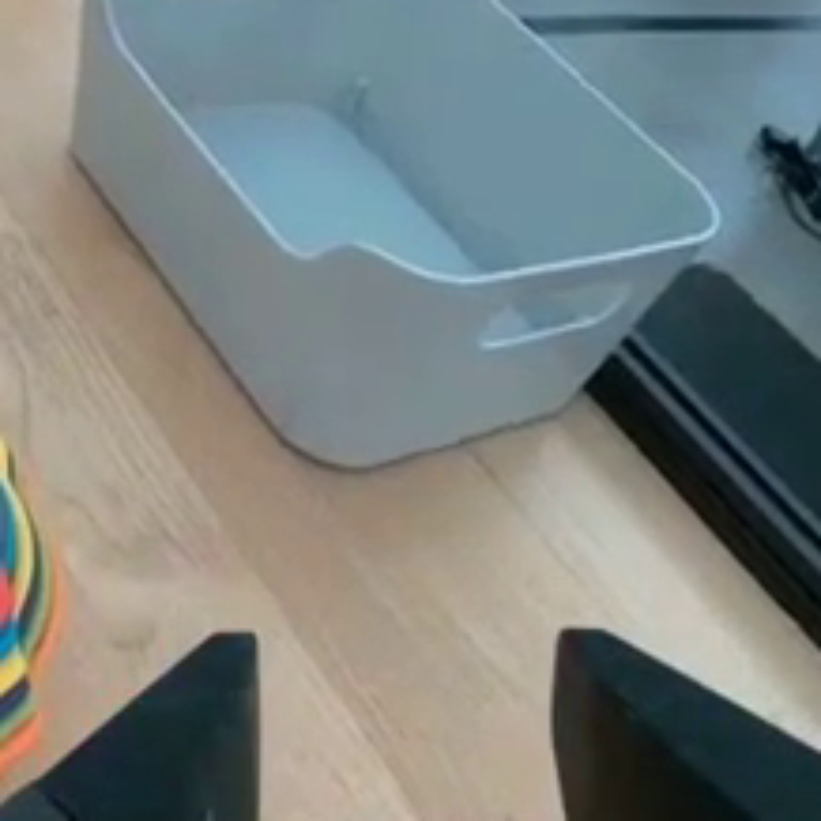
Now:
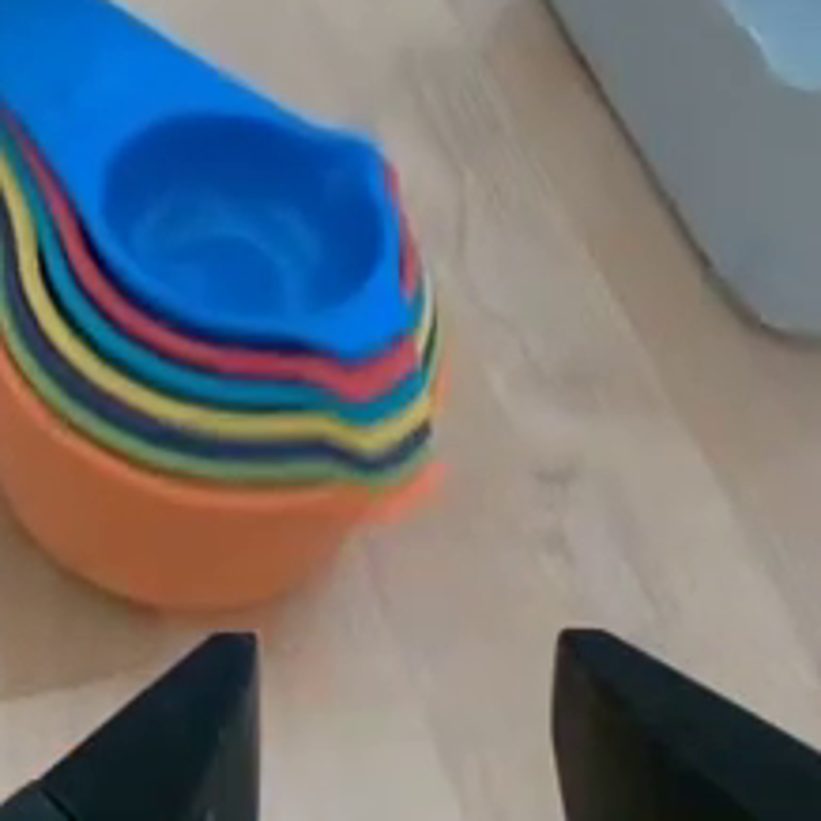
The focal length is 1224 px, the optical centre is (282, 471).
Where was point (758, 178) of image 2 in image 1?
[283, 337]
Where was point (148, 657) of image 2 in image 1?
out of view
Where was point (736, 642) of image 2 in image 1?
[320, 768]
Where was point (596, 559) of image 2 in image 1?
hidden
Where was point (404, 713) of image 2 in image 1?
out of view
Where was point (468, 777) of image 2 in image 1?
out of view
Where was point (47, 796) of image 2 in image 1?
on the gripper
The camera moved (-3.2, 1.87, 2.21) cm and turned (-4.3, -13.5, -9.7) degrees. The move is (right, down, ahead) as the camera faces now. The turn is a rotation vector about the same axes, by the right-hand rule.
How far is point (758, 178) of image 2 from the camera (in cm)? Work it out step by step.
Match in image 1: (283, 337)
Lens distortion: small
Corrected for the turn = (283, 337) rotated by (4.3, 13.5, 9.7) degrees = (609, 265)
Shift in x = 609 - 758 = -149 px
Pixels from centre = 609 - 282 = 327 px
Depth = (focal length * move right - pixels from centre * move ahead) / shift = (1224 * (-3.2) - 327 * 2.21) / (-149) = (-3916.8 - 722.67) / (-149) = -4639.47 / (-149) = 31.1 cm
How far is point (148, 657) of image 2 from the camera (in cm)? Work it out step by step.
Match in image 1: out of view, so can't triangulate
Depth ~ 23.4 cm
